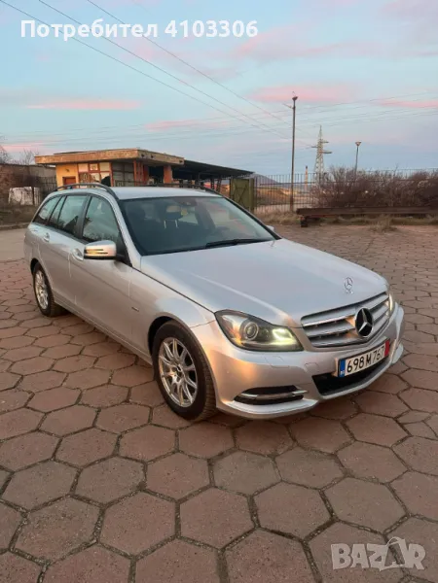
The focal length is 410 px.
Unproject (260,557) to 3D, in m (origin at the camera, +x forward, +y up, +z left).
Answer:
(1.73, -1.13, -0.18)

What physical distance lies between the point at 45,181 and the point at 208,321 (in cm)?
3441

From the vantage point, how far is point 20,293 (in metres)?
5.85

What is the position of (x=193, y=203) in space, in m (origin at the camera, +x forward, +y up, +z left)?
(3.82, 0.83, 0.24)

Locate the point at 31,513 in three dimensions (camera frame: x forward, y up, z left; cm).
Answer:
(196, -107, 90)

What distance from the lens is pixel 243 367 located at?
7.33 feet

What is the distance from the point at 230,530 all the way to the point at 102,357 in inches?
86.1

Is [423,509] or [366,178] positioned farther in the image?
[366,178]

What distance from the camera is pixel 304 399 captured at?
2.34 meters

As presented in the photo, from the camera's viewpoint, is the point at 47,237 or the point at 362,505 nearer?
the point at 362,505

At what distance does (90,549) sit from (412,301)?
4644mm

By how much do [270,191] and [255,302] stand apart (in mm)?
18704

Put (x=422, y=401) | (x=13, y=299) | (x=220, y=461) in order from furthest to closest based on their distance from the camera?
(x=13, y=299) → (x=422, y=401) → (x=220, y=461)

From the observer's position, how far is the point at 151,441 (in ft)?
8.19

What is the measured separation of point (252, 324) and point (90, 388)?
5.14 feet

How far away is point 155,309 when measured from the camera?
269 centimetres

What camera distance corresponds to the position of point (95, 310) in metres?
3.49

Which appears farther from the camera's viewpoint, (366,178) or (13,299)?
(366,178)

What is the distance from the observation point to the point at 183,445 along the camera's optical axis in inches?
96.8

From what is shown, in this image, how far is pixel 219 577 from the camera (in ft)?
5.37

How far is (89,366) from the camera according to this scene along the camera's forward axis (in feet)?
11.5

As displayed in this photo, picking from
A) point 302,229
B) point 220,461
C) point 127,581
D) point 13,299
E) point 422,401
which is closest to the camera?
point 127,581

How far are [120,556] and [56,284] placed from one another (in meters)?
3.05
